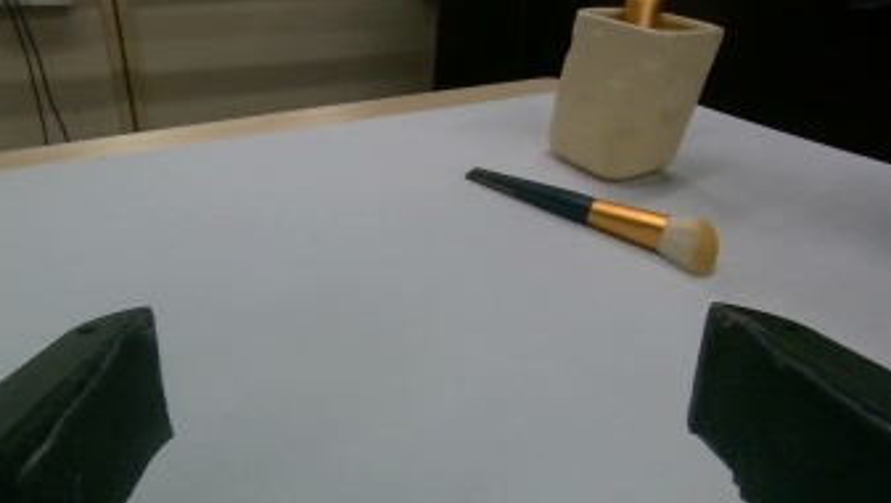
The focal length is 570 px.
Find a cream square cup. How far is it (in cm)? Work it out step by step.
Location: (633, 91)
Edge pixels: (607, 177), (649, 29)
Size in the image = sqrt((649 - 607)^2 + (177 - 29)^2) = 154 px
True size ≈ 10.1 cm
Distance from the camera = focal length * true size / size in the image = 570 * 10.1 / 154 = 37.4 cm
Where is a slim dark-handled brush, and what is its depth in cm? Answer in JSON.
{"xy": [604, 215], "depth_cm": 35.9}
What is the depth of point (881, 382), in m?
0.07
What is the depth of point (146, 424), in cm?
8.5
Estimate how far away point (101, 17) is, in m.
1.26
